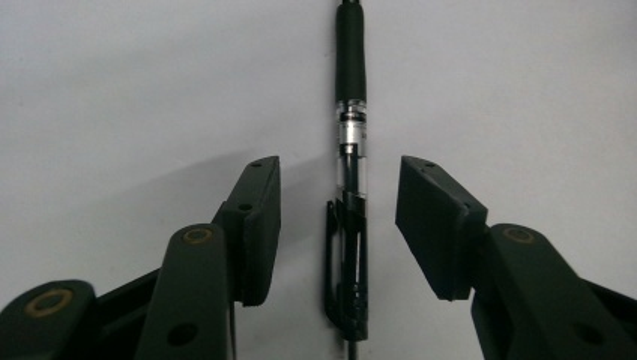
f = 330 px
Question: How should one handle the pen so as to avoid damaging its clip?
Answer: One should hold the pen gently by its barrel and avoid pulling or bending the clip.

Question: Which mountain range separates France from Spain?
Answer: The Pyrenees separate France from Spain.

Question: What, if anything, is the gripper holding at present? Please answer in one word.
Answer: Nothing

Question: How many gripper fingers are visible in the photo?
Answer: Two gripper fingers are visible.

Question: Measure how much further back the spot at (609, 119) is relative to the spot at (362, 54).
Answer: The distance from the camera to the spot at (609, 119) minus the distance to the spot at (362, 54) comes out to 2.8 cm.

